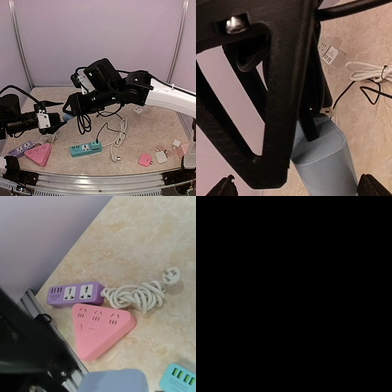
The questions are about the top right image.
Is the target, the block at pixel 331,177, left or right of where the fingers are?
right
